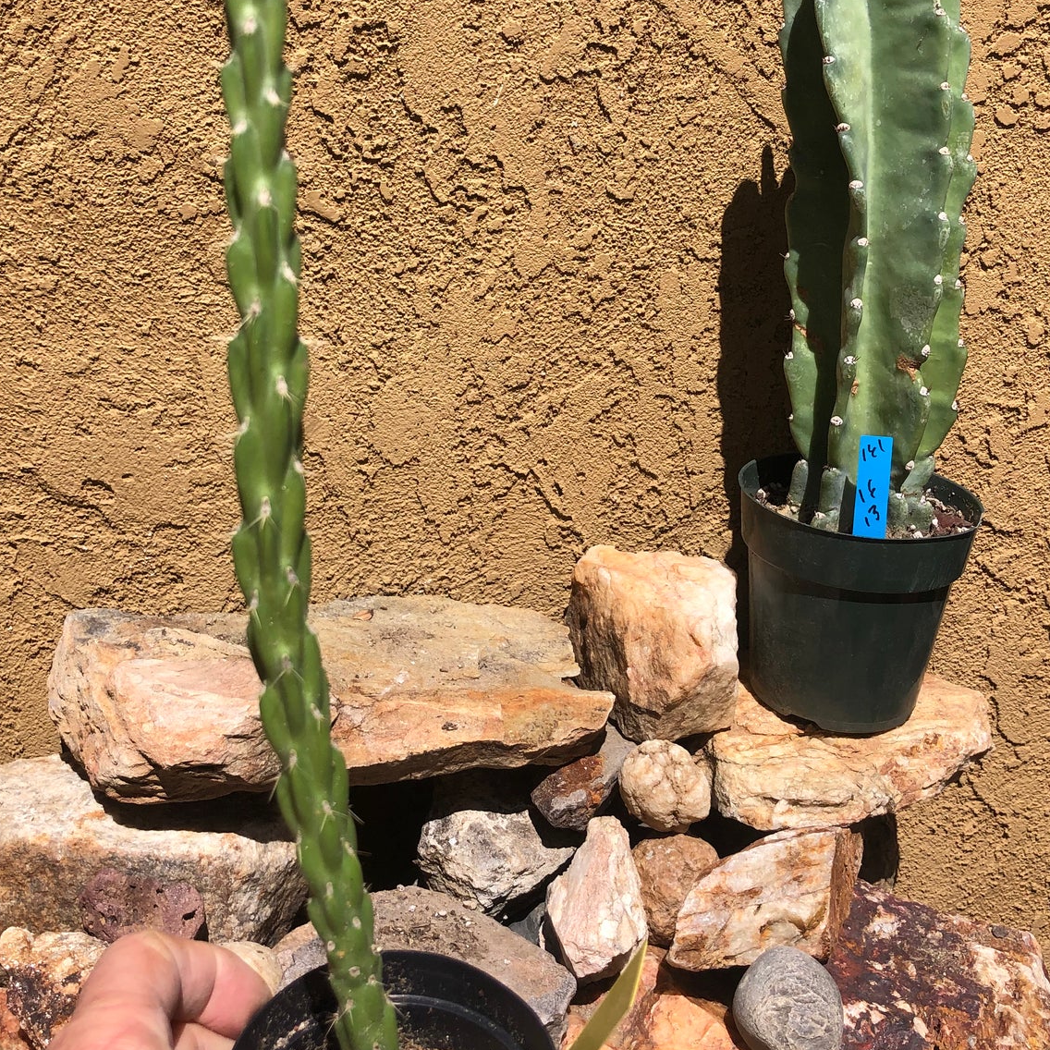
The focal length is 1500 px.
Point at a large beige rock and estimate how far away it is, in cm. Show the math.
Pixel: (372, 671)
Edge pixels: (53, 708), (597, 692)
Apparent size = sqrt((597 - 53)^2 + (708 - 692)^2) = 544 px
True size ≈ 31.0 cm
Distance = focal length * true size / apparent size = 1500 * 31.0 / 544 = 85.5 cm
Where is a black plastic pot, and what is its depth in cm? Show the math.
Pixel: (841, 610)
Edge pixels: (791, 457), (848, 735)
Apparent size = sqrt((848 - 791)^2 + (735 - 457)^2) = 284 px
True size ≈ 16.6 cm
Distance = focal length * true size / apparent size = 1500 * 16.6 / 284 = 87.7 cm
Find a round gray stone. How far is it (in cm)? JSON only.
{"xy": [789, 1013], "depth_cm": 79.6}
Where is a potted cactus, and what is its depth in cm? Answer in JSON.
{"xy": [866, 320], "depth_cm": 86.8}
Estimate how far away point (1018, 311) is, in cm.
100.2
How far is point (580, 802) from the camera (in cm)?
88.4
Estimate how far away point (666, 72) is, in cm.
92.7
